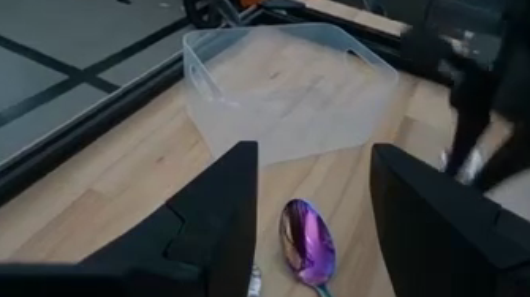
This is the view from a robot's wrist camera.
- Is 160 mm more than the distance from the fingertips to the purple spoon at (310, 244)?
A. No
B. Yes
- A
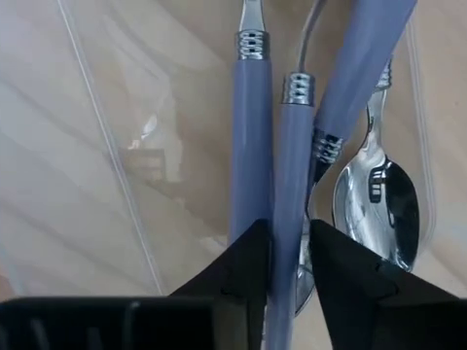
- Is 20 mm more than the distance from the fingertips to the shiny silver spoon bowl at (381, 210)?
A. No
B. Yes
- A
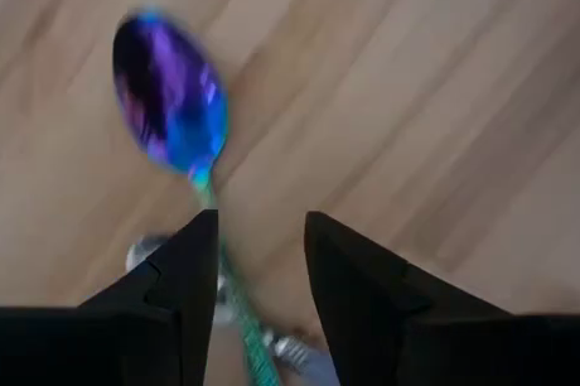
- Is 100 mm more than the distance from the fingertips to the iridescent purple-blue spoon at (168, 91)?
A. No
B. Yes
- B
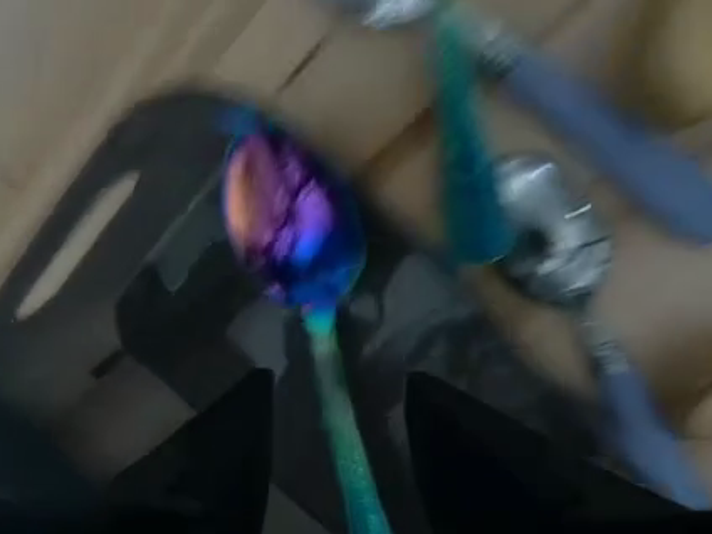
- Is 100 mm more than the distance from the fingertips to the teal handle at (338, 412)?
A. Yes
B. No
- A
